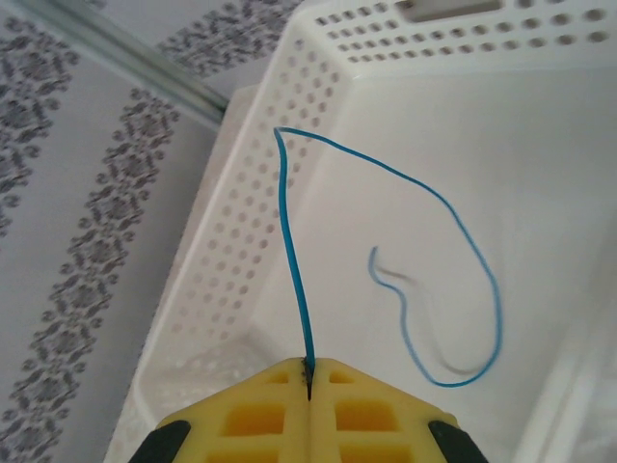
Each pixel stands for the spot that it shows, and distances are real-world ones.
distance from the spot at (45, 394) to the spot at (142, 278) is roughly 17.6 cm
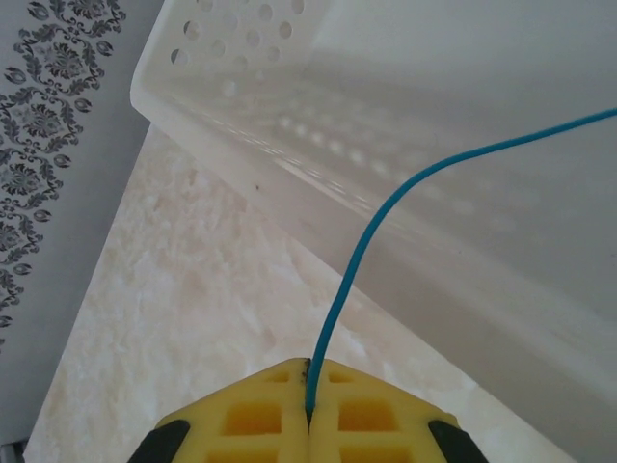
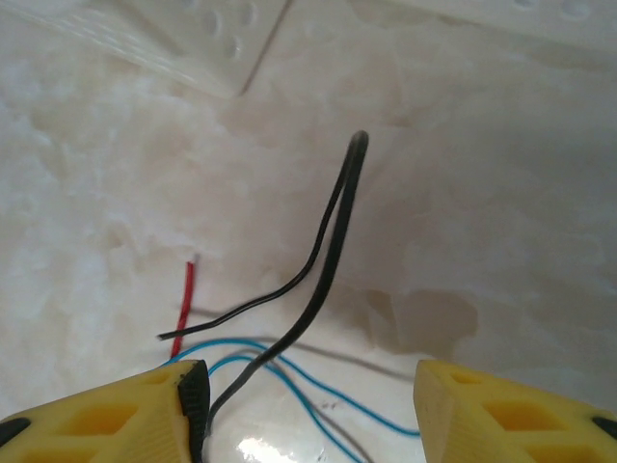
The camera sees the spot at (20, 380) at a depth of 19.5 cm.
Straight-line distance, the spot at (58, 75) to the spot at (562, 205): 25.9 cm.
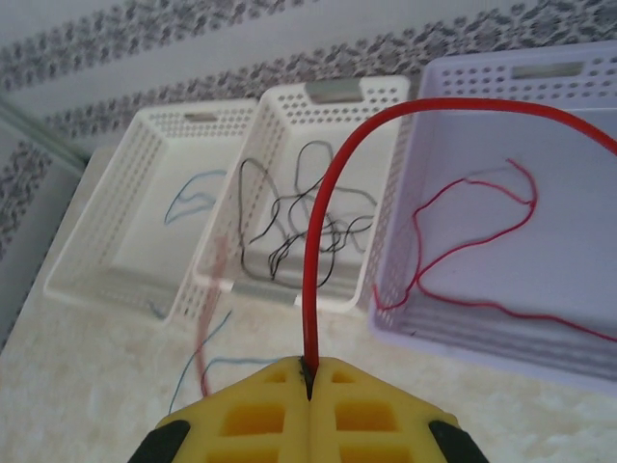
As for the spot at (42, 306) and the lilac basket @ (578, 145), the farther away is the spot at (42, 306).
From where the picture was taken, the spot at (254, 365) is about 45.7 cm away.
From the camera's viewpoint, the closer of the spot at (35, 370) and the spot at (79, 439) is the spot at (79, 439).
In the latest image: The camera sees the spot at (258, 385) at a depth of 7.6 cm.
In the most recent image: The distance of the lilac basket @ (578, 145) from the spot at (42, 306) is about 82.8 cm.
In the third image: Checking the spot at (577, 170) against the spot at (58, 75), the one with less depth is the spot at (577, 170).
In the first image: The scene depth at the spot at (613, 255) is 18.4 cm.
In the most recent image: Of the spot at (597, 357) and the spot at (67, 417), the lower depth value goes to the spot at (597, 357).
